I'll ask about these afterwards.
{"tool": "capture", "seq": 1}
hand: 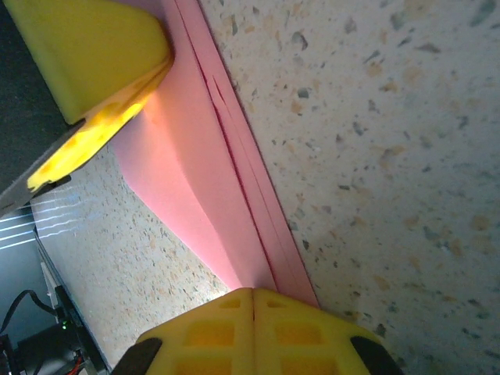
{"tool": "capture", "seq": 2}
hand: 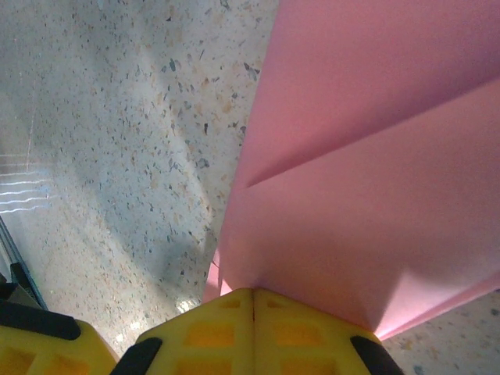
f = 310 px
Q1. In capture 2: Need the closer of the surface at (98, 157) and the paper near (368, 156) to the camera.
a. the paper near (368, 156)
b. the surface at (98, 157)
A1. a

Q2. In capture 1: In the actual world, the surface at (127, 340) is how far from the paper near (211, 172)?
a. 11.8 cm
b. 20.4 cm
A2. b

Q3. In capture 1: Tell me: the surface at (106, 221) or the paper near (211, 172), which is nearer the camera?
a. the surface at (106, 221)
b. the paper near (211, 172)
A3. b

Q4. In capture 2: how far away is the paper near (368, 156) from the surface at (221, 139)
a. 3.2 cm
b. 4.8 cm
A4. b

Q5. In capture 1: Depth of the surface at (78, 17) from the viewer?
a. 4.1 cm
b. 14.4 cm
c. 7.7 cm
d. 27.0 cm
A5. c

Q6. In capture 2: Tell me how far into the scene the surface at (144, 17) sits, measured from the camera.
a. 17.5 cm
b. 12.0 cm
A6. b

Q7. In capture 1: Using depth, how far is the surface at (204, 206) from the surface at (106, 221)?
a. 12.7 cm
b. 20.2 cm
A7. a

